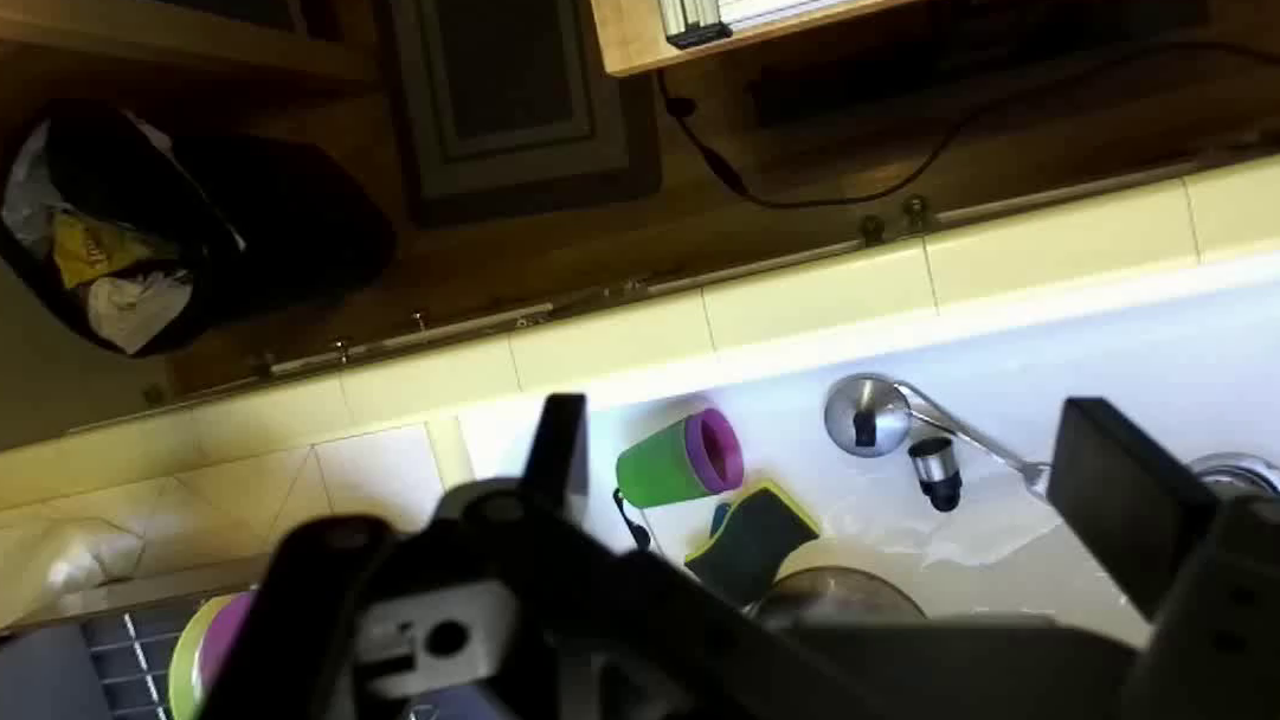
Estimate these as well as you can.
<question>What is the maximum extent of the green-purple cup? Tell me briefly.</question>
<answer>11.9 cm or so.</answer>
<question>Let's figure out how wide the green-purple cup is. Tell me briefly.</question>
<answer>6.7 cm, roughly.</answer>
<question>For the log: distance between the green-purple cup at (682, 460) and the sponge at (752, 544)? Tell me briefly.</question>
<answer>About 12.4 cm, straight-line.</answer>
<question>Estimate how far from the lens the sponge is. Tell me briefly.</question>
<answer>81.0 cm from the camera.</answer>
